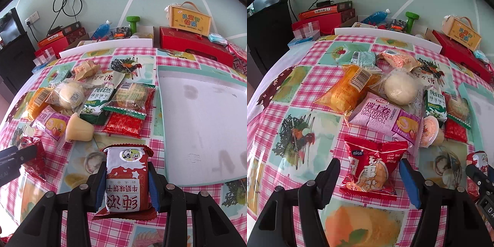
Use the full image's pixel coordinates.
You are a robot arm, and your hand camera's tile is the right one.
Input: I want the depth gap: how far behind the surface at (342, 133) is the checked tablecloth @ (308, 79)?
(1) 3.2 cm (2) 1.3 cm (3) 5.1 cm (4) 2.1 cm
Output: 3
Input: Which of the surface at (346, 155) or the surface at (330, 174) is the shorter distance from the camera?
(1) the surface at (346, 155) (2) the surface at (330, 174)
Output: 2
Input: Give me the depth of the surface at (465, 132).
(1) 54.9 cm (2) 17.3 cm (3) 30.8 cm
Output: 2
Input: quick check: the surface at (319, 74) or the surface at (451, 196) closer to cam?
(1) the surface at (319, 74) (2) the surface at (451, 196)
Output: 2
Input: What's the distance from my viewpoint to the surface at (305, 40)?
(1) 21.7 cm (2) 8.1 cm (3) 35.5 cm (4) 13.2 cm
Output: 3
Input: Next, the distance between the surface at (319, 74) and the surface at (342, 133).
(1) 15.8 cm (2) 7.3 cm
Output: 1
